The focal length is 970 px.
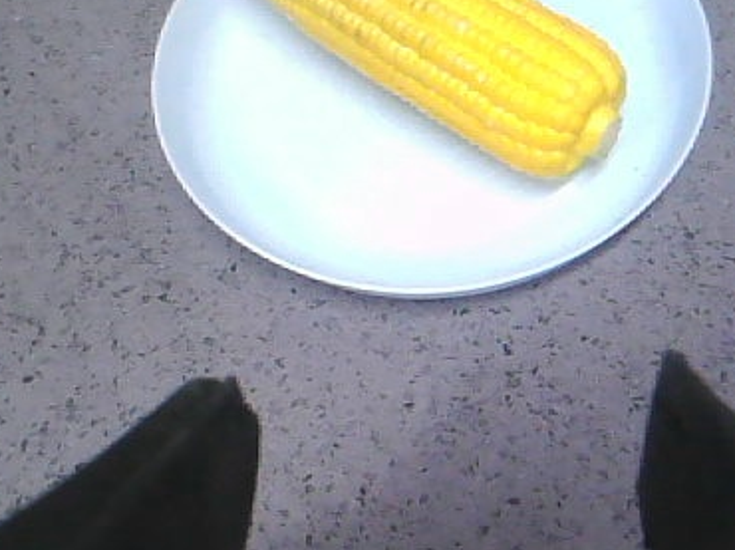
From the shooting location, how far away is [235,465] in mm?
119

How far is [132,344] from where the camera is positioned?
30.3 centimetres

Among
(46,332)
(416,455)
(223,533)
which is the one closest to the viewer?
(223,533)

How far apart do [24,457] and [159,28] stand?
16.3 cm

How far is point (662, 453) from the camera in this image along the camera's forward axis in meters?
0.12

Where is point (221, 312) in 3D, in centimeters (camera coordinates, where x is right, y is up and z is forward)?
(-4.4, -1.1, 30.4)

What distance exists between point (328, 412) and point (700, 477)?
0.19m

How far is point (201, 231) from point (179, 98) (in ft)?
0.15

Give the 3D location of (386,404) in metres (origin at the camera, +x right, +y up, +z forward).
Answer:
(0.006, -0.037, 0.282)

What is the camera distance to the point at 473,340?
28.8 cm

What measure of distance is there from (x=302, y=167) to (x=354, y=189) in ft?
0.06

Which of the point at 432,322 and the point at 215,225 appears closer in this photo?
the point at 432,322

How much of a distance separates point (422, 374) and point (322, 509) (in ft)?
0.15

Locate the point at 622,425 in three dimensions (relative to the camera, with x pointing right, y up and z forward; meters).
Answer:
(0.071, -0.042, 0.270)

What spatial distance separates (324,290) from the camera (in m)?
0.30

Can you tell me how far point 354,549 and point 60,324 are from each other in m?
0.12

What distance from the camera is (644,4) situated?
0.33 metres

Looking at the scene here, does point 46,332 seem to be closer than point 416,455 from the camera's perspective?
No

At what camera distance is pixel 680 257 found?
0.960 ft

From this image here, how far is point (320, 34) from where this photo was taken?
0.31 m

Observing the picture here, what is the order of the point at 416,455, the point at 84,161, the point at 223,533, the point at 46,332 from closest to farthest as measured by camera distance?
the point at 223,533 < the point at 416,455 < the point at 46,332 < the point at 84,161

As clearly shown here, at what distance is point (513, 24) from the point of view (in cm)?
27.9

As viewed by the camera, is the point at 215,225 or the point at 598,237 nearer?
the point at 598,237
